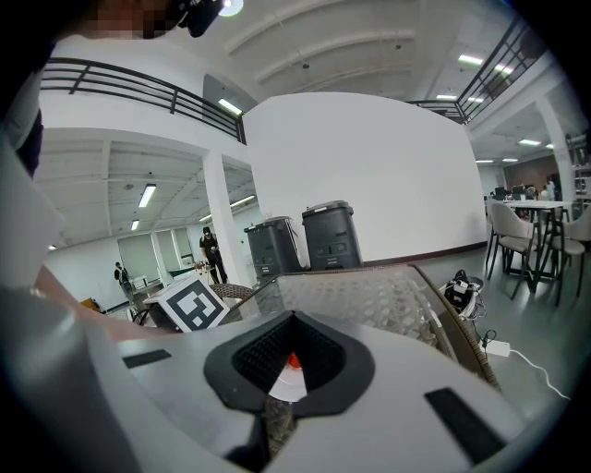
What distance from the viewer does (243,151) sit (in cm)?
225.9

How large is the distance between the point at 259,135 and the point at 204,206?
10.381 feet

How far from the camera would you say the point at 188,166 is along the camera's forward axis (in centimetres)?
205.0

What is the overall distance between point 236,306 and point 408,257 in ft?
7.714

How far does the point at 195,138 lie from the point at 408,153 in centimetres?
298.5

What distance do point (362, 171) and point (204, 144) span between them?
2.291 metres

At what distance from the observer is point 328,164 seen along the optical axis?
1.929 m

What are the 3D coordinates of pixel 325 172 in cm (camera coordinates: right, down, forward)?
(46.1, -105.3, 196.8)

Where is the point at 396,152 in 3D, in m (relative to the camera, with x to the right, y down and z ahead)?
(1.457, -1.275, 1.545)

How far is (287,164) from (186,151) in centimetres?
154.8

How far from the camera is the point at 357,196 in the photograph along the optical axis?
1884mm

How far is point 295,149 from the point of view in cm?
205.4

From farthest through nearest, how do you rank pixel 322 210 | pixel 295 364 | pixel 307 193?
pixel 307 193
pixel 322 210
pixel 295 364

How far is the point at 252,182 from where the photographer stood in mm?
3716

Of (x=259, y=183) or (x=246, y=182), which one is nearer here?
(x=259, y=183)

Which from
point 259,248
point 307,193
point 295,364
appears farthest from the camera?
point 307,193

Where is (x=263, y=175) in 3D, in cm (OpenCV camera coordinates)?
(-57.0, -120.4, 235.4)

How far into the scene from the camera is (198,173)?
2.378m

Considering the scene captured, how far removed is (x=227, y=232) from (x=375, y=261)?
87.50 inches

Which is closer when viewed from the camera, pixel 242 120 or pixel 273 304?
pixel 273 304

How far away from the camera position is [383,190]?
1733 mm

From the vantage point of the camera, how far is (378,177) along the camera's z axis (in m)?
1.723

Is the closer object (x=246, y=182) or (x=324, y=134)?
(x=324, y=134)
